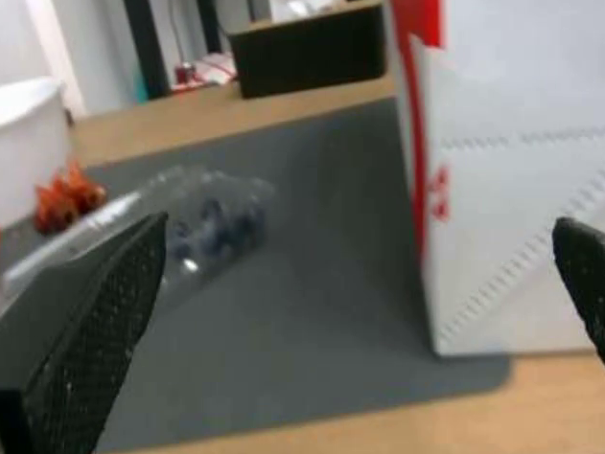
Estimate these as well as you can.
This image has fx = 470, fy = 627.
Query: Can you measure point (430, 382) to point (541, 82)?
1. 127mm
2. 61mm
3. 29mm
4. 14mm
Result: 1
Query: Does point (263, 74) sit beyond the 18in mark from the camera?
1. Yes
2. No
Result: 1
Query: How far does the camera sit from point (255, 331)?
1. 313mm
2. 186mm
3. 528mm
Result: 1
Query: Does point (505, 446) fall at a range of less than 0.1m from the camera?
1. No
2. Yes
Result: 1
